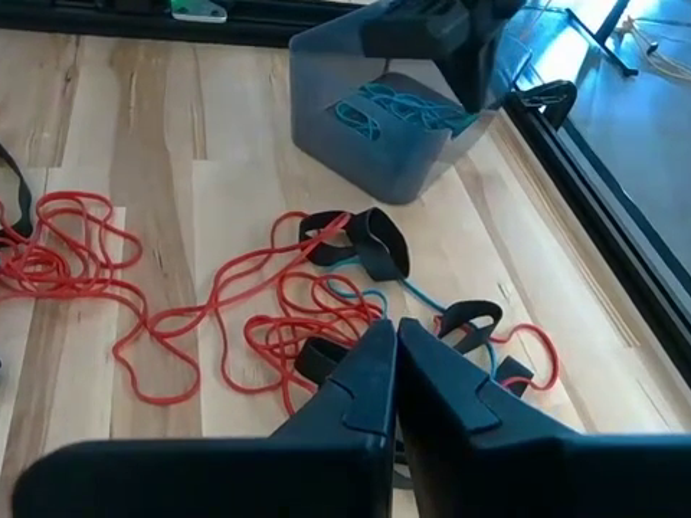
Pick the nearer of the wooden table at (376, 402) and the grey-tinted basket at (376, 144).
The wooden table.
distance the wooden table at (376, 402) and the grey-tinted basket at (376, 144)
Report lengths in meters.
0.288 m.
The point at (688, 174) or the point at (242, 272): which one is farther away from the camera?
The point at (688, 174).
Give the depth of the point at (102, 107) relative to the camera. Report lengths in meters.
0.378 m.
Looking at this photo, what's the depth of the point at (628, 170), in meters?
2.071 m.
